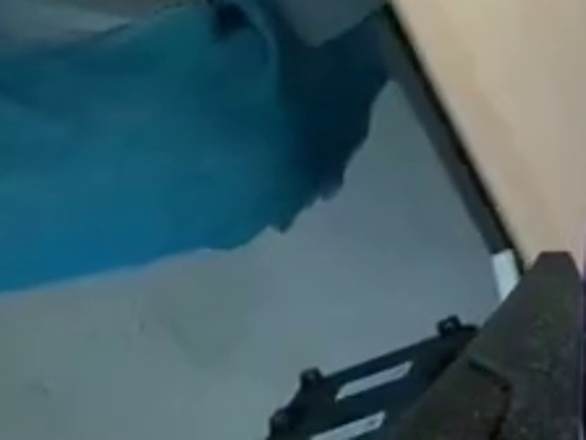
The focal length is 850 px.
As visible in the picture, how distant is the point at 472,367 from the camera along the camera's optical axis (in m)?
0.074

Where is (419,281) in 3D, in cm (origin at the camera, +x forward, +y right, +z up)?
(106.2, 16.1, -7.7)

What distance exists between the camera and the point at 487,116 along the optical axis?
0.183m

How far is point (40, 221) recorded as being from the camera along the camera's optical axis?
51.3 cm

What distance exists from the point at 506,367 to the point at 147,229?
1.453 feet

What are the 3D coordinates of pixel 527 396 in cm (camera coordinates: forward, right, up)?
(6.7, 1.9, -1.4)

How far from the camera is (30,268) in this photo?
538 millimetres

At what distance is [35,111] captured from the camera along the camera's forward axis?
500mm

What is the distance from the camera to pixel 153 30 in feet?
1.642

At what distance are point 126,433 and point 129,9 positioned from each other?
62.1 cm

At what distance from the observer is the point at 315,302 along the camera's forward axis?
113.2cm

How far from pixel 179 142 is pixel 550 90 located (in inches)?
12.76

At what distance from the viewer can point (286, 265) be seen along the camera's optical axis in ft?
3.685

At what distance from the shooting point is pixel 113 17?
110.5 cm

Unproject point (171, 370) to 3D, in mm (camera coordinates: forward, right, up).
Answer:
(1268, -157, -205)

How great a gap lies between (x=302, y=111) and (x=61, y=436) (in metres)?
1.048

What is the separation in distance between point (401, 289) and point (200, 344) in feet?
1.006
